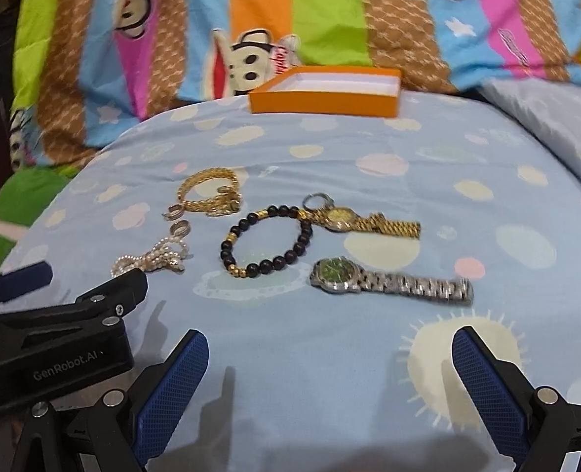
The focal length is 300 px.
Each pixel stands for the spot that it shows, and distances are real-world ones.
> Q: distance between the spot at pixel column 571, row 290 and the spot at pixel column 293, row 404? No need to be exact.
181 mm
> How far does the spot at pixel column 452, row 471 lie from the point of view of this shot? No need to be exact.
83 mm
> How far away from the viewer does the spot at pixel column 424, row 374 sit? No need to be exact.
120 mm
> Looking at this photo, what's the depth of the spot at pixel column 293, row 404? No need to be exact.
122 mm
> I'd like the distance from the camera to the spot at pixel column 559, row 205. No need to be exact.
191 mm
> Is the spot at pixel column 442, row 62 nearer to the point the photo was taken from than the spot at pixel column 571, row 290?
no
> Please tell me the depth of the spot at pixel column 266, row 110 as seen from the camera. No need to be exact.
407 mm
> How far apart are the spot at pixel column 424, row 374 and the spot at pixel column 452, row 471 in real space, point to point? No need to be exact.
49 mm
